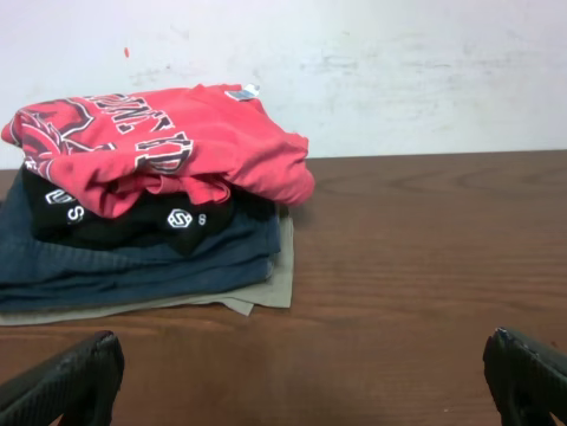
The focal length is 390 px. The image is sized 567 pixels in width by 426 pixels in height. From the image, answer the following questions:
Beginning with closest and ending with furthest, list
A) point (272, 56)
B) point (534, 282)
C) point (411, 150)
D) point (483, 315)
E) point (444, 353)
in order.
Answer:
point (444, 353)
point (483, 315)
point (534, 282)
point (272, 56)
point (411, 150)

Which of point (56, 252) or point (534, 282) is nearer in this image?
point (56, 252)

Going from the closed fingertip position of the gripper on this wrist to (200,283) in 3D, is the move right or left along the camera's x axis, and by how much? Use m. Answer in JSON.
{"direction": "left", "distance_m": 0.073}

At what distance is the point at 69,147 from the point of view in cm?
33.8

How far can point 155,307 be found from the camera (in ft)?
1.119

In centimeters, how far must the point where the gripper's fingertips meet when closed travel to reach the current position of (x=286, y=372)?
20.4

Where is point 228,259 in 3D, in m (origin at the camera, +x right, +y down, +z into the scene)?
(-0.046, 0.040, 0.331)

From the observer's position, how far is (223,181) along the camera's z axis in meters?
0.333

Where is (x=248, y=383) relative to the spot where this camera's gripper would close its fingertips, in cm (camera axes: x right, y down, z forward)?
(-2.9, 8.8, 17.9)

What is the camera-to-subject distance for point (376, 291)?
349 mm

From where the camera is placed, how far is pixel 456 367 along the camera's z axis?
0.276 m

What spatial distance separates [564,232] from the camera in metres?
0.415

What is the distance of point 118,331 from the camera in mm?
322

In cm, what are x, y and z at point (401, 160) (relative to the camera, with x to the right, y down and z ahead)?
(18.6, -8.3, 59.6)

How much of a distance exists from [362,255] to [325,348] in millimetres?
127

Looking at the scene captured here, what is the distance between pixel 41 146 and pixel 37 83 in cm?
30.2

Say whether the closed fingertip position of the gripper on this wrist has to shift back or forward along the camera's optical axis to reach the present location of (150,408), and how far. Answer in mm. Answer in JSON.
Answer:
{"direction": "forward", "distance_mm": 167}

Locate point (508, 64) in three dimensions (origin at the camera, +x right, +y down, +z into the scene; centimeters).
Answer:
(33.2, -21.8, 54.3)

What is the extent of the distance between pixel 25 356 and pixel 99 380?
0.907 ft

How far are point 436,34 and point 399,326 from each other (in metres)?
0.420

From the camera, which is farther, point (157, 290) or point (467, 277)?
point (467, 277)

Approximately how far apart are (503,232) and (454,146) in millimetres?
230

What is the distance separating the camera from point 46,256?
30.0 cm

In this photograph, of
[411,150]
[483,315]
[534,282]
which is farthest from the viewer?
[411,150]

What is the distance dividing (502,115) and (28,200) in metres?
0.624

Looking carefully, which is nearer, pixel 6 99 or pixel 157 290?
pixel 157 290

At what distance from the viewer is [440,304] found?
33.0 centimetres
